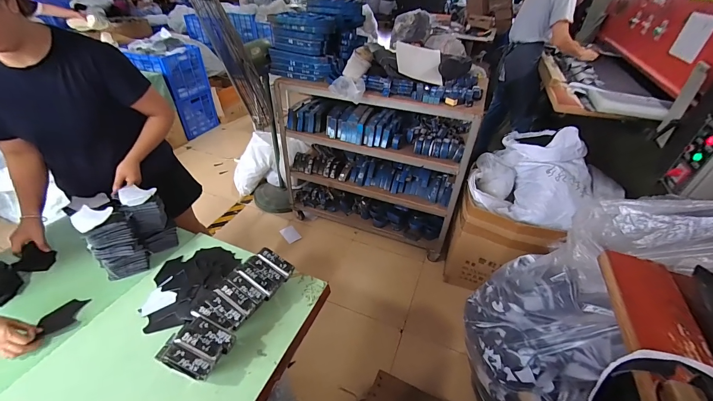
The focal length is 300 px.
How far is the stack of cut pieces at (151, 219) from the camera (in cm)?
99.4
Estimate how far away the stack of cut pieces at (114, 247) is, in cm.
91.9
